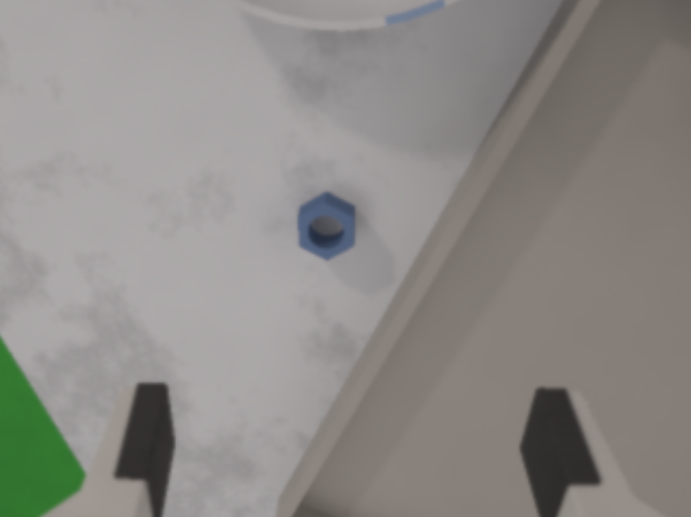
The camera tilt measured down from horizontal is 62°.
